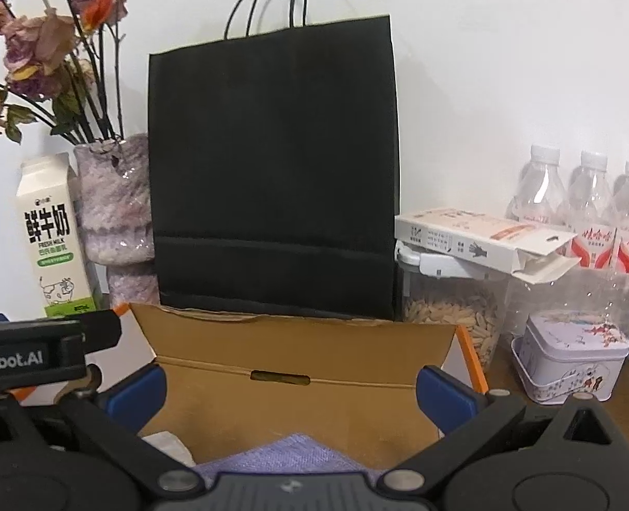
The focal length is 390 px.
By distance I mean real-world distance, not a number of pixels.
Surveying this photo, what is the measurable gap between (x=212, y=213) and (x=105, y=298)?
0.234 meters

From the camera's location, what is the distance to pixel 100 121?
14.05 inches

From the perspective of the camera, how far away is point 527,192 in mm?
361

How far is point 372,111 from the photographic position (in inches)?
11.46

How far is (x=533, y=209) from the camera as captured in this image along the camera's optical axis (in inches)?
13.93

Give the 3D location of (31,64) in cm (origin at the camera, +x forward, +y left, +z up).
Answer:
(26.9, 27.4, 19.5)

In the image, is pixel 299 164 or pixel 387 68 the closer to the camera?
pixel 387 68

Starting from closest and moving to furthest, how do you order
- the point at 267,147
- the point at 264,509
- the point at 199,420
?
the point at 264,509
the point at 199,420
the point at 267,147

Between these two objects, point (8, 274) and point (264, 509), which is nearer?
point (264, 509)

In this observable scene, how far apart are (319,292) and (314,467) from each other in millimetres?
165

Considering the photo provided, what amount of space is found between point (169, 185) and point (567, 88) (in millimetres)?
449

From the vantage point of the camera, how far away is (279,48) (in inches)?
11.99

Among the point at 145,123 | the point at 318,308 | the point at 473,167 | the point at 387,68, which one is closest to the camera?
the point at 387,68

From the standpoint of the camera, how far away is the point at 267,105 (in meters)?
0.324

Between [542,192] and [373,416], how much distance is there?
281 millimetres

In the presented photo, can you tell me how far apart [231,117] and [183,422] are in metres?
0.280

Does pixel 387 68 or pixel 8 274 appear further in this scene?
pixel 8 274

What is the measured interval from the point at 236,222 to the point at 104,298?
254 millimetres

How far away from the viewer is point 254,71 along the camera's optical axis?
31.8 cm

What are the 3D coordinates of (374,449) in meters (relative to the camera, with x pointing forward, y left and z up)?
(0.272, -0.049, -0.151)

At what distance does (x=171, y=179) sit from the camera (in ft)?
1.221

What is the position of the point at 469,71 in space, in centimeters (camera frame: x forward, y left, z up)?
(36.1, -17.1, 20.2)

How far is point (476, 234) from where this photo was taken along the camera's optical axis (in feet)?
0.974
